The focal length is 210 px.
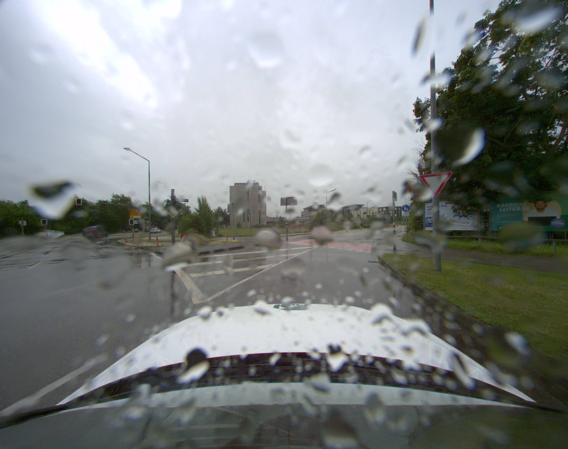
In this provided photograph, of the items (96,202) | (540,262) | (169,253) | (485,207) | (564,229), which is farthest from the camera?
(96,202)

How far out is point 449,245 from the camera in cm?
1288

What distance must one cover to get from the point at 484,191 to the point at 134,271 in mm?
42520

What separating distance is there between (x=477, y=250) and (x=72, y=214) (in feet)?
251

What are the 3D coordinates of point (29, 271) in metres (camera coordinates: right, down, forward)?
(-9.03, 1.68, 7.43)

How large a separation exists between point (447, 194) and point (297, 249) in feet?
44.8

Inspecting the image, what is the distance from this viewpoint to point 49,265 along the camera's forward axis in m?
8.69

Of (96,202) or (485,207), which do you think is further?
(96,202)

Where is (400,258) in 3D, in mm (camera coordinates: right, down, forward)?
(4931, 1514, 9354)

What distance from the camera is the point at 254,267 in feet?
25.7

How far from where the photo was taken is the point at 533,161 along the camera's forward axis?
14.2 m

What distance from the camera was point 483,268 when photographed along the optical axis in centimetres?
709

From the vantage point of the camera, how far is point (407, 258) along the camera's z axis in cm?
935

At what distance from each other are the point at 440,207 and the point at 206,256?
1924 cm

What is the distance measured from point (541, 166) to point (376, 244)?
1248 centimetres

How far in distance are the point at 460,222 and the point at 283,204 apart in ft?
50.1

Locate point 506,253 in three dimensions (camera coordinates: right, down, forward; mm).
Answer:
(10536, 1457, 10242)

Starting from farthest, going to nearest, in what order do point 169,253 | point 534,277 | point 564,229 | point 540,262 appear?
1. point 564,229
2. point 169,253
3. point 540,262
4. point 534,277

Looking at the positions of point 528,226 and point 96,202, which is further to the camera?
point 96,202

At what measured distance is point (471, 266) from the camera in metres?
7.53

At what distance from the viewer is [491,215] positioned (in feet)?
52.9

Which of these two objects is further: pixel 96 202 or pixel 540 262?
pixel 96 202

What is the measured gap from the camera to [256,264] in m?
8.60
